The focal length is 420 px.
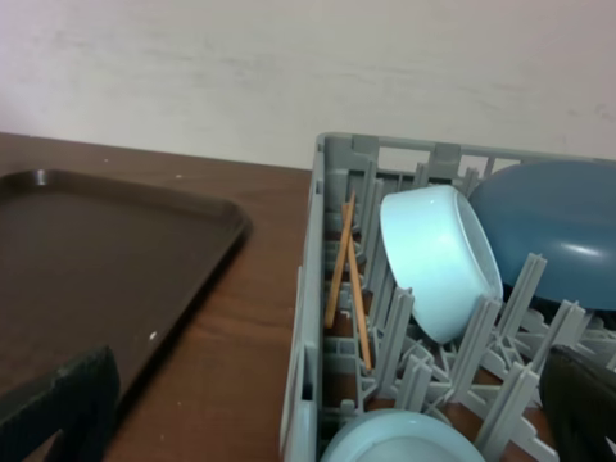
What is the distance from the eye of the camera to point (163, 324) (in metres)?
0.329

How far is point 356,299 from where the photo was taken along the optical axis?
13.71 inches

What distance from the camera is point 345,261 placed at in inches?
15.92

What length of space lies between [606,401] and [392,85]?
53.6 centimetres

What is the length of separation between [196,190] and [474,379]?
0.386 m

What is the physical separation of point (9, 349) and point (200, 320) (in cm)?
12.9

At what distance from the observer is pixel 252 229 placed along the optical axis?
1.527 feet

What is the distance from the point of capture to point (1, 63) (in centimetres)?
60.8

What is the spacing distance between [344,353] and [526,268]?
147mm

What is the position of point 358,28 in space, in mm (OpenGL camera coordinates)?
(65, 256, -522)

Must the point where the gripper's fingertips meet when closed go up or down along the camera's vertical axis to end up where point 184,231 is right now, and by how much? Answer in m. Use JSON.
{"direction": "up", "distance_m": 0.034}

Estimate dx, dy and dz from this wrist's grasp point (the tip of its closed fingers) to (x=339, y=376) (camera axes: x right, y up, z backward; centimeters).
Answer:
(1.7, -6.8, -19.7)

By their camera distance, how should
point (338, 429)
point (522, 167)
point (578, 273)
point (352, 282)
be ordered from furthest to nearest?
point (522, 167) → point (352, 282) → point (578, 273) → point (338, 429)

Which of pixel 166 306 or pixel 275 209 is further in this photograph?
pixel 275 209

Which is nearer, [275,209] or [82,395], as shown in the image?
[82,395]

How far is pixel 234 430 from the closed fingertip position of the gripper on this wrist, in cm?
19.5

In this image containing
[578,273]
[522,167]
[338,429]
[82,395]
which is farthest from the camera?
[522,167]

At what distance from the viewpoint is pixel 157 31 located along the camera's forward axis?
1.823ft

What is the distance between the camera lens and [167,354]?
30.8cm

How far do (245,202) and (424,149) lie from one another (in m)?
0.222

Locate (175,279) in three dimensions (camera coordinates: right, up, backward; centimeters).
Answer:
(-11.9, -4.3, -38.2)

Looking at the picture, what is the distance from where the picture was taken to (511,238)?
32.4 centimetres

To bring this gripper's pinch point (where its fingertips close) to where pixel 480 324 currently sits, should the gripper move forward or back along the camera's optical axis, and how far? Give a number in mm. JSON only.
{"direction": "forward", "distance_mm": 158}

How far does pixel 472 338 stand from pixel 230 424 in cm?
16.3

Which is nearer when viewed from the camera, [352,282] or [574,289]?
[574,289]

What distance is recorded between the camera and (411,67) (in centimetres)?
53.7

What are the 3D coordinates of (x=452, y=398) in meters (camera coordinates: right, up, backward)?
(0.099, -0.115, -0.280)
